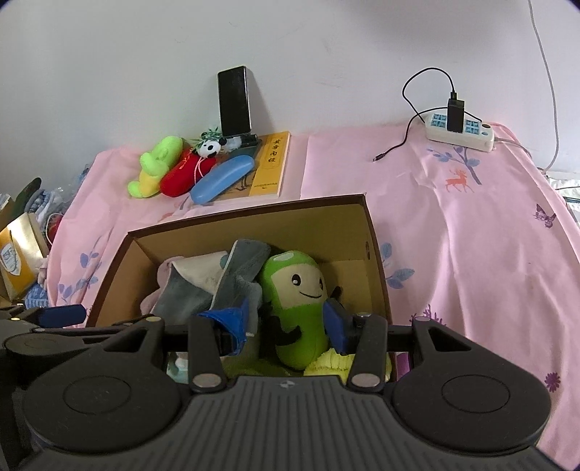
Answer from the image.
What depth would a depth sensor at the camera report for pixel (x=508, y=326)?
9 inches
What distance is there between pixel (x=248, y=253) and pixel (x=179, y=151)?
18 inches
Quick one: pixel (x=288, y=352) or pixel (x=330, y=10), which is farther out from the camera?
pixel (x=330, y=10)
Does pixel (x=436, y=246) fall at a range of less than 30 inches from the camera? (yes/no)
yes
